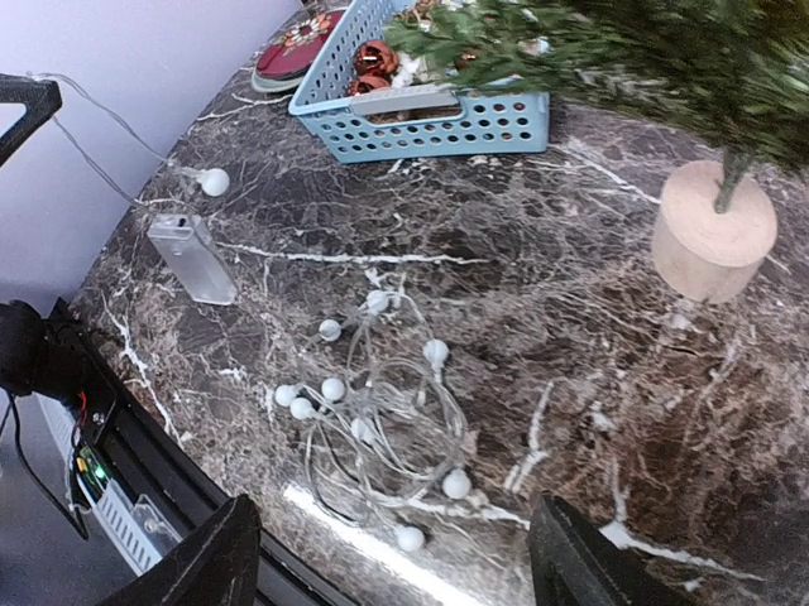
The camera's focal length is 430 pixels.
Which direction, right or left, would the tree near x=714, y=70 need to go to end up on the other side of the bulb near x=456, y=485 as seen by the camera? Left.
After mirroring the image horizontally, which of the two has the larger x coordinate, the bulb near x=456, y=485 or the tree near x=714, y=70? The bulb.
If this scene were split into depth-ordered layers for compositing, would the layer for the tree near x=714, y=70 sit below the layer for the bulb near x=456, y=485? No.
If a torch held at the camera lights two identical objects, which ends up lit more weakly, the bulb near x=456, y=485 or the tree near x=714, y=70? The bulb.
